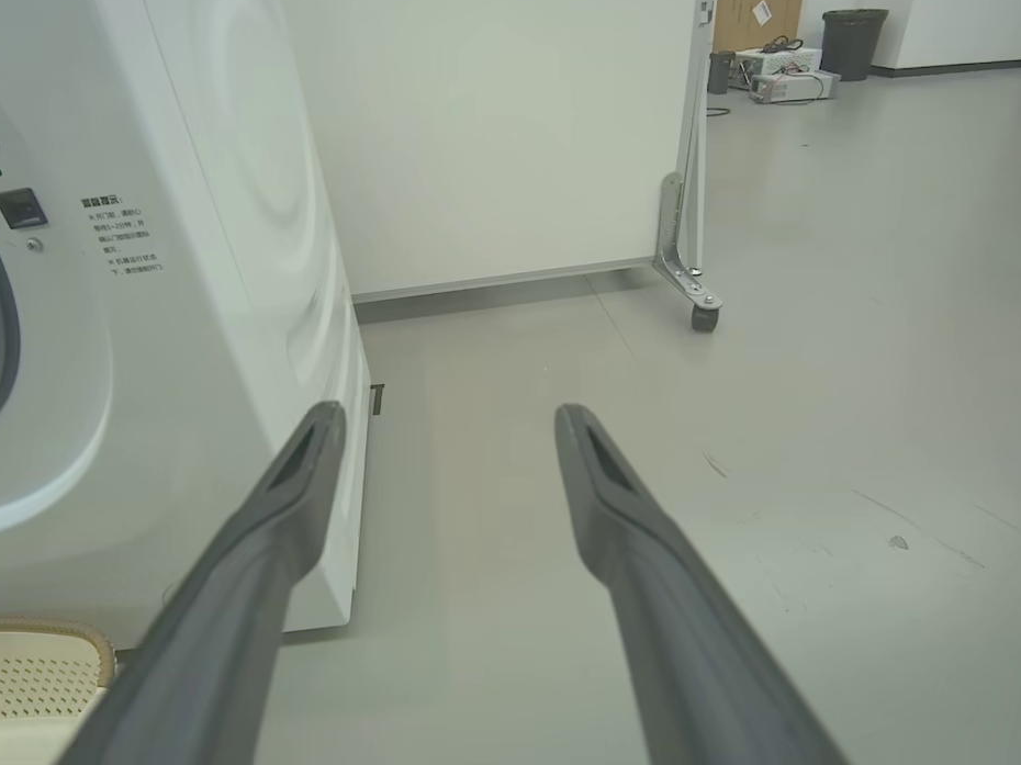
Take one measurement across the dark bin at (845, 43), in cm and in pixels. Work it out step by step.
Actual size ≈ 22.4 cm
Endpoints: (822, 43), (876, 45)
Size in pixels = √((876 − 822)² + (45 − 43)²) = 54 px
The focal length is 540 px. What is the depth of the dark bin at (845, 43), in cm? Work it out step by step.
Distance = focal length × actual size / size in pixels = 540 × 22.4 / 54 = 224.0 cm
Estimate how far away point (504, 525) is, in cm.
61.6
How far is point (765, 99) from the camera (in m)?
2.193
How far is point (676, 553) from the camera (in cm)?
7.4
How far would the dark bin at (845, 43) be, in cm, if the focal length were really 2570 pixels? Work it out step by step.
Distance = focal length × actual size / size in pixels = 2570 × 22.4 / 54 = 1066.1 cm
